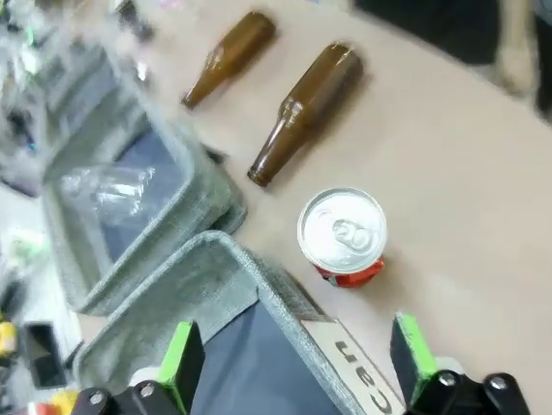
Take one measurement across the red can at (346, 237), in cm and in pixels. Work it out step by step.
Physical size ≈ 5.3 cm
Opposite edges: (297, 237), (386, 237)
Apparent size = 386 - 297 = 89 px
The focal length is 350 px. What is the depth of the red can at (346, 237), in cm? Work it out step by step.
Depth = focal length * physical size / apparent size = 350 * 5.3 / 89 = 20.8 cm
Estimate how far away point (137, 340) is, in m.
0.332
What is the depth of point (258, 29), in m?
0.455
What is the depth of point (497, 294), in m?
0.260
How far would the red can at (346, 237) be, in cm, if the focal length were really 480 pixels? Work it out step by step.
Depth = focal length * physical size / apparent size = 480 * 5.3 / 89 = 28.6 cm
